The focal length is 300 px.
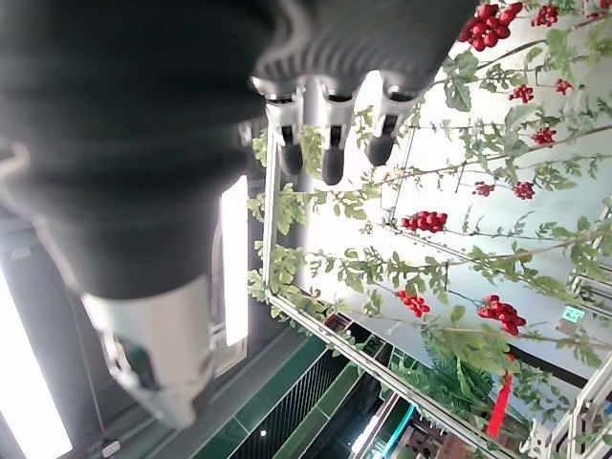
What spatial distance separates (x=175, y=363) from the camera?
4.60 inches

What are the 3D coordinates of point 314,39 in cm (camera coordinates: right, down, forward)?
(0.6, -5.4, 8.1)

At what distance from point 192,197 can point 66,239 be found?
0.03m

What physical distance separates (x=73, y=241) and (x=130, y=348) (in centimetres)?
5.1

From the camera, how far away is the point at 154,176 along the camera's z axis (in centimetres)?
6.5

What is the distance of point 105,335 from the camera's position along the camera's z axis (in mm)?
96

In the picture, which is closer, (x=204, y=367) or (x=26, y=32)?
(x=26, y=32)

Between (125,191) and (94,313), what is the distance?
0.134 feet

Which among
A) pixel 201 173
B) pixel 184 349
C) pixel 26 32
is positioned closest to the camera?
pixel 26 32

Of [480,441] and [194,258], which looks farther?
[480,441]

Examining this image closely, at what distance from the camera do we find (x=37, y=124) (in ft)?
0.18

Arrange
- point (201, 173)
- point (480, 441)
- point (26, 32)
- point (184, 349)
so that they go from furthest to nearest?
1. point (480, 441)
2. point (184, 349)
3. point (201, 173)
4. point (26, 32)

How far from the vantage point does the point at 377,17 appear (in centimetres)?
7.7

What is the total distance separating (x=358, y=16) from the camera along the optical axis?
0.249ft

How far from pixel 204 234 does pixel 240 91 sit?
0.120 feet

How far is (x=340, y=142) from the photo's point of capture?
0.18 m

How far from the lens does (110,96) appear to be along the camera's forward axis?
0.05m

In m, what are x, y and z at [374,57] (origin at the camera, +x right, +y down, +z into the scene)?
(0.024, -0.055, 0.090)

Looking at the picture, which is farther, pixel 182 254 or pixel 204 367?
pixel 204 367

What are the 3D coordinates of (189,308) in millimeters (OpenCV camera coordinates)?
(-33, 21, 98)

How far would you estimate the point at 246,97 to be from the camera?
0.07 meters

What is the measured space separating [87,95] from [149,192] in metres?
0.02

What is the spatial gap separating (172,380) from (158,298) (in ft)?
0.18
